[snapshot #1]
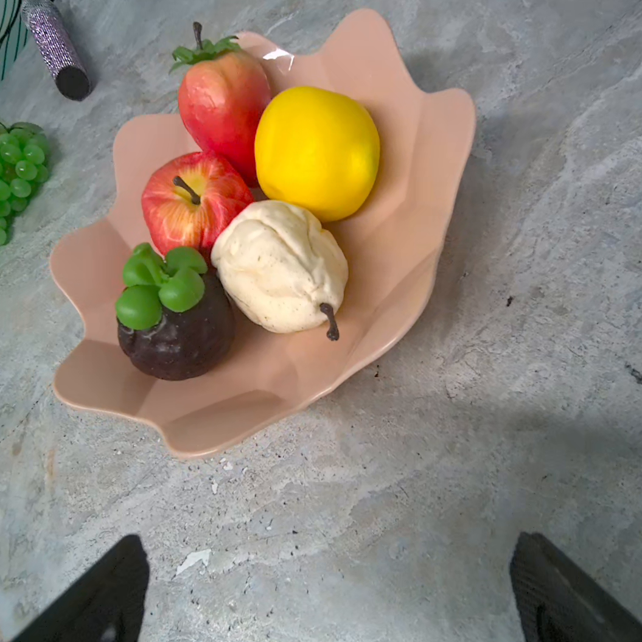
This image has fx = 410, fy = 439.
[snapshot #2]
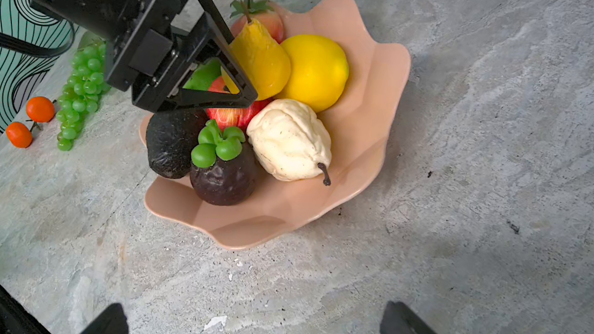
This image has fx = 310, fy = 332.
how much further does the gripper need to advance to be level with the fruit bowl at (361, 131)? 16 centimeters
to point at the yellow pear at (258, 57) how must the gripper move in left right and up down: 1 centimeter right and 4 centimeters up
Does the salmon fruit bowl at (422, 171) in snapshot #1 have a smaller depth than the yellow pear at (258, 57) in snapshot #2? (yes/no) Yes
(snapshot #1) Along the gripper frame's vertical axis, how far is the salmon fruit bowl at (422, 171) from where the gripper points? 6 centimeters up
